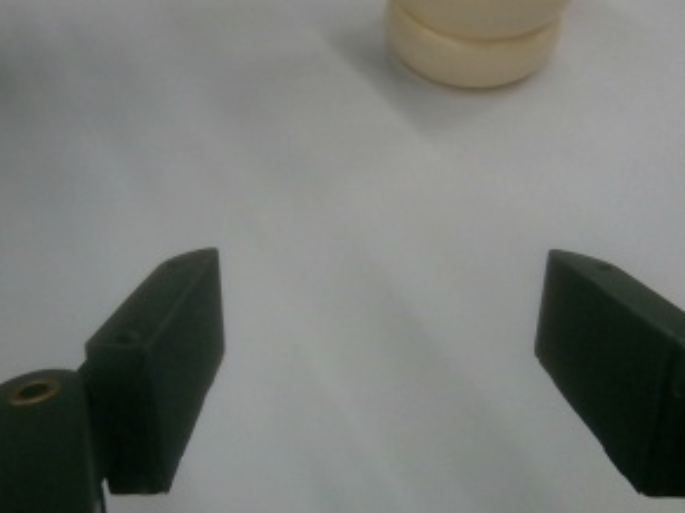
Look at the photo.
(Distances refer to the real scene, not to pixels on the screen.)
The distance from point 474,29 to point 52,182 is 0.231 m.
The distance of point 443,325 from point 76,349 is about 0.155 m.
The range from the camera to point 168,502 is 0.182 m.
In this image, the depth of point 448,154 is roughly 0.270 m.
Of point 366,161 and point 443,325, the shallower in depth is point 443,325.
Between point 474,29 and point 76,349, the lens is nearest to point 76,349.
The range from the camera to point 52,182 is 0.261 m.
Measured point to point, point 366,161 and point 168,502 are 0.178 m apart.
